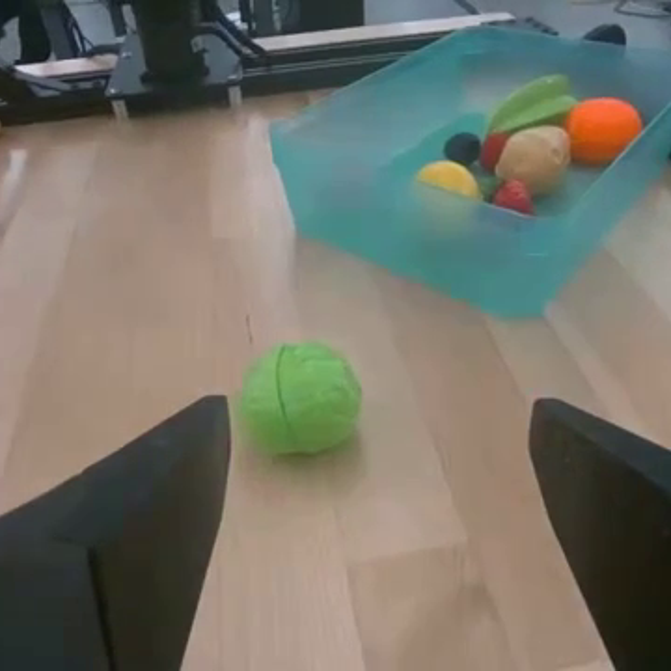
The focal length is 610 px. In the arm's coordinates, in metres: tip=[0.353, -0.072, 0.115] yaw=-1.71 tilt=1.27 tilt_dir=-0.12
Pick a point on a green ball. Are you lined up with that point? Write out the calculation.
Green ball: pixel (301, 392)
Where the gripper would land, going straight down: below the picture
Error right in the picture ≈ -0.028 m
Error up in the picture ≈ 0.104 m
Picture right, in the arm's axes = (cos(yaw), sin(yaw)) = (cos(-1.71), sin(-1.71)) = (-0.139, -0.990)
Picture up, in the arm's axes = (-sin(yaw), cos(yaw)) = (0.990, -0.139)
Move = error right · picture right + error up · picture up = -0.028 · (-0.139, -0.990) + 0.104 · (0.990, -0.139) = (0.107, 0.013) m
Goal = tip + move = (0.353, -0.072) + (0.107, 0.013) = (0.460, -0.059) m
Length of the move = √(0.107² + 0.013²) = 0.108 m
Lined up (within 0.02 m)? 0.108 ≥ 0.02, so no
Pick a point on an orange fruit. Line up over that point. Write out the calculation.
Orange fruit: pixel (602, 123)
Where the gripper would land, going straight down: below the picture
Error right in the picture ≈ 0.175 m
Error up in the picture ≈ 0.344 m
Picture right, in the arm's axes = (cos(yaw), sin(yaw)) = (cos(-1.71), sin(-1.71)) = (-0.139, -0.990)
Picture up, in the arm's axes = (-sin(yaw), cos(yaw)) = (0.990, -0.139)
Move = error right · picture right + error up · picture up = 0.175 · (-0.139, -0.990) + 0.344 · (0.990, -0.139) = (0.316, -0.221) m
Goal = tip + move = (0.353, -0.072) + (0.316, -0.221) = (0.669, -0.293) m
Length of the move = √(0.316² + (-0.221)²) = 0.386 m
Lined up to begin with (within 0.02 m)? 0.386 ≥ 0.02, so no
